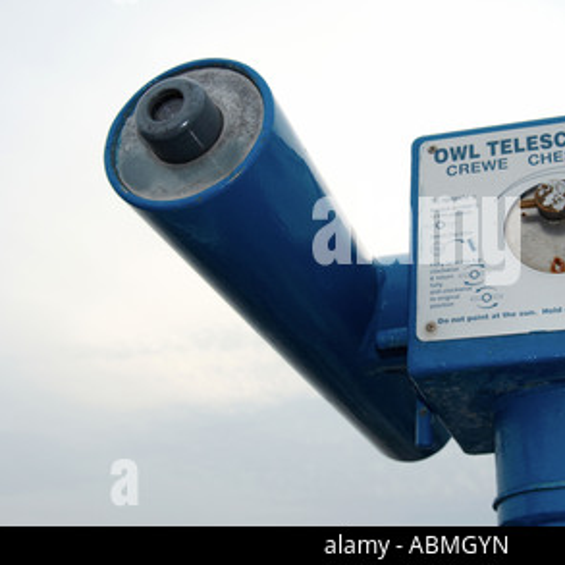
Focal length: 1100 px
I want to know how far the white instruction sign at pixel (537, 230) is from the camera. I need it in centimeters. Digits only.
89
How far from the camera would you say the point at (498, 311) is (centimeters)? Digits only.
86
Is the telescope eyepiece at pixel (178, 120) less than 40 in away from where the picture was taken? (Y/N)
Y.
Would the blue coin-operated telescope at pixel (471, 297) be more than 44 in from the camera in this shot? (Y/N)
N.
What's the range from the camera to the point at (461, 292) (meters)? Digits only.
0.88
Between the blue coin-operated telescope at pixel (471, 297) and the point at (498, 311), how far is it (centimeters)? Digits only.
3
